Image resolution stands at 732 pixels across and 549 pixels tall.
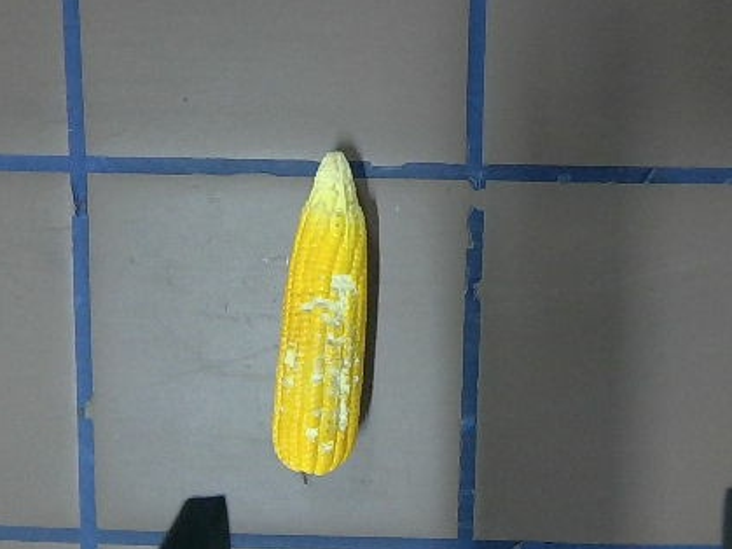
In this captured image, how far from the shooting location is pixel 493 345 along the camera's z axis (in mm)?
498

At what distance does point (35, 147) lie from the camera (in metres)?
0.492

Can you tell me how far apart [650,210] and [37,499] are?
0.424 metres

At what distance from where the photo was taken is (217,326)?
50.7 cm

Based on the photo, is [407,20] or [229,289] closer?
[407,20]

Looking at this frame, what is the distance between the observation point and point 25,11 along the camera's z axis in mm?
476

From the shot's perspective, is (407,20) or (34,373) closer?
(407,20)

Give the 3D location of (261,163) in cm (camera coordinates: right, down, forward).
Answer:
(-6.3, -6.7, 48.5)

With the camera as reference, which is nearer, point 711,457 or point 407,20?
point 407,20

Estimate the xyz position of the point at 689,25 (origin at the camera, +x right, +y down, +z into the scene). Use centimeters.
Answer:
(18.7, -14.4, 45.2)

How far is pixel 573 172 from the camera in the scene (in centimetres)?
47.3

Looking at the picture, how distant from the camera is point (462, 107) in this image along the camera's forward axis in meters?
0.471

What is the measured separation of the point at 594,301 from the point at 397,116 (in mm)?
164

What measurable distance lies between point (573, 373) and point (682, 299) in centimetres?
7.9

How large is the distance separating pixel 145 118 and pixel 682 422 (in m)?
0.375

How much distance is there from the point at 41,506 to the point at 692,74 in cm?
48.3

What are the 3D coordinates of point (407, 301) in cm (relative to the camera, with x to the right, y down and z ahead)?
(2.6, 1.6, 49.6)

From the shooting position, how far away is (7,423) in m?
0.528

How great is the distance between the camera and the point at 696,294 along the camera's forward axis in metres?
0.483

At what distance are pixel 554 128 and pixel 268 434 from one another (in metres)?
0.258

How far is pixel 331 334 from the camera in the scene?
0.455 m
